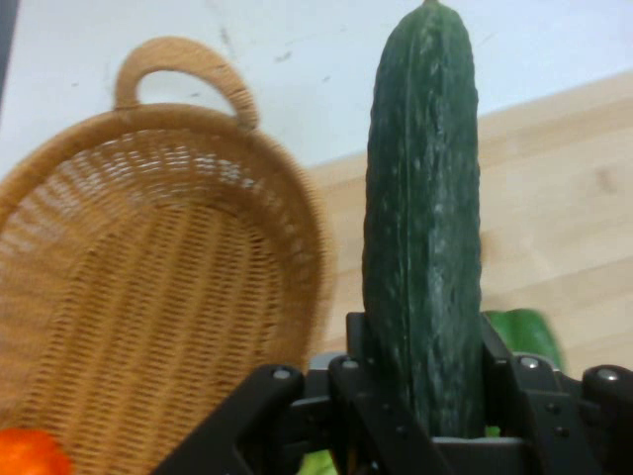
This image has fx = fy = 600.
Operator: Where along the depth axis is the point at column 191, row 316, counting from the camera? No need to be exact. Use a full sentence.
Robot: Looking through the camera, the point at column 191, row 316 is about 0.45 metres away.
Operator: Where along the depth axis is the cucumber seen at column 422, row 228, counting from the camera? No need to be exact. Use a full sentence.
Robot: Looking through the camera, the cucumber seen at column 422, row 228 is about 0.15 metres away.
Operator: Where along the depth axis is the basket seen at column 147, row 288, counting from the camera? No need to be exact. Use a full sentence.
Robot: Looking through the camera, the basket seen at column 147, row 288 is about 0.46 metres away.
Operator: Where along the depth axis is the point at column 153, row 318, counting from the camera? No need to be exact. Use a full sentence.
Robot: Looking through the camera, the point at column 153, row 318 is about 0.45 metres away.
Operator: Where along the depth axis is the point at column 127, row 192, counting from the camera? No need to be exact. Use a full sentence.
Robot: Looking through the camera, the point at column 127, row 192 is about 0.48 metres away.
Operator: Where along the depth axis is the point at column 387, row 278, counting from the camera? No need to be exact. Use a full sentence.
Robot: Looking through the camera, the point at column 387, row 278 is about 0.15 metres away.
